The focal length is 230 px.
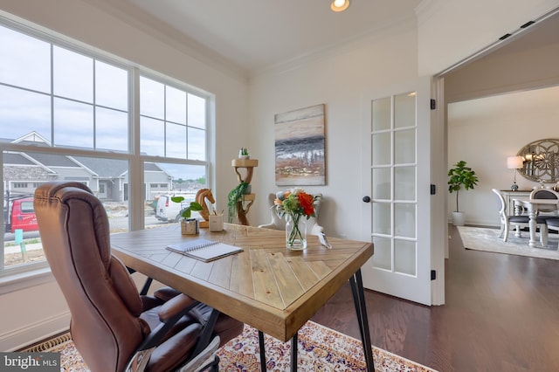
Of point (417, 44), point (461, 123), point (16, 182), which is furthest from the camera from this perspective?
point (461, 123)

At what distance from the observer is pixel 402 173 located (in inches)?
91.7

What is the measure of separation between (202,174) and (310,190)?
144 centimetres

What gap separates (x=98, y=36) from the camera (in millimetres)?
1983

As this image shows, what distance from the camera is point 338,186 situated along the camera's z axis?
9.06 ft

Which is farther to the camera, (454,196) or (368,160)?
(454,196)

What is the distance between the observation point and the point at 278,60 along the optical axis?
3.08m

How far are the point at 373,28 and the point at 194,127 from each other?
233 centimetres

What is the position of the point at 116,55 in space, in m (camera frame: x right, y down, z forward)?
(-1.49, -1.20, 2.11)

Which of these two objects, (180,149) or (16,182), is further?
(180,149)

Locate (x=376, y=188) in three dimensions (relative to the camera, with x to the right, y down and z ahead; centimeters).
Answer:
(105, 2, 248)

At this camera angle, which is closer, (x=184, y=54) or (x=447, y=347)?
(x=447, y=347)

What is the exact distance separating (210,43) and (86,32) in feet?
3.92

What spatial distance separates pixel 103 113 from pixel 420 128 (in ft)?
9.74

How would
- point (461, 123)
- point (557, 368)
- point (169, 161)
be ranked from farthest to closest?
point (461, 123) → point (169, 161) → point (557, 368)

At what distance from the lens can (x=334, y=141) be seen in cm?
277

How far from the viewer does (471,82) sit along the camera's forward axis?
9.75ft

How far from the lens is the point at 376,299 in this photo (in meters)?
2.28

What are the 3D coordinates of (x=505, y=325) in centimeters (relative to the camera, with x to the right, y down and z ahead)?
(181, 112, 184)

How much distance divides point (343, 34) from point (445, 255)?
133 inches

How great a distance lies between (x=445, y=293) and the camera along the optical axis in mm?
2387

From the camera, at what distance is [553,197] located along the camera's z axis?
406cm

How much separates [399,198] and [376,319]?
1.15 metres
